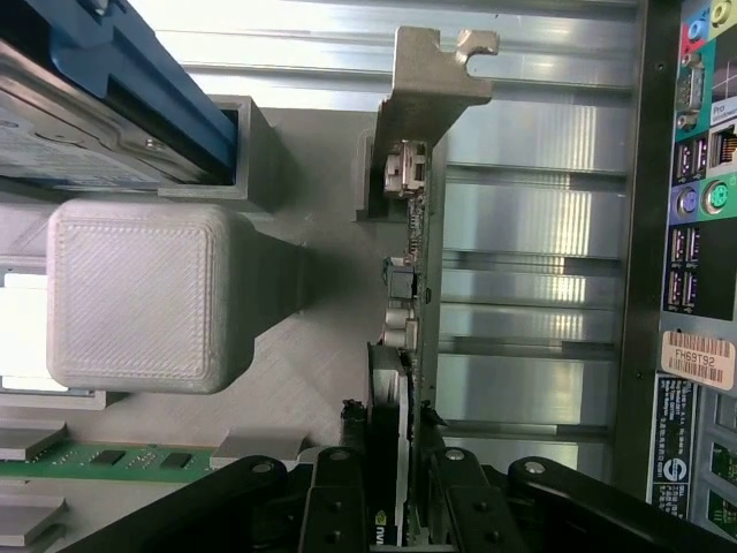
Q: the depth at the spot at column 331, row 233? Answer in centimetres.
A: Somewhere near 20.5 cm.
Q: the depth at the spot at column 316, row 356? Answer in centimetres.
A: Somewhere near 20.7 cm.
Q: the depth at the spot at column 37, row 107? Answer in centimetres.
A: Somewhere near 9.2 cm.
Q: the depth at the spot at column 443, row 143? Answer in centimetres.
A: Somewhere near 20.6 cm.
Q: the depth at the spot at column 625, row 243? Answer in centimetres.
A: Somewhere near 19.8 cm.
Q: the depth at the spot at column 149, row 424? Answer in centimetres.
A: Somewhere near 20.7 cm.
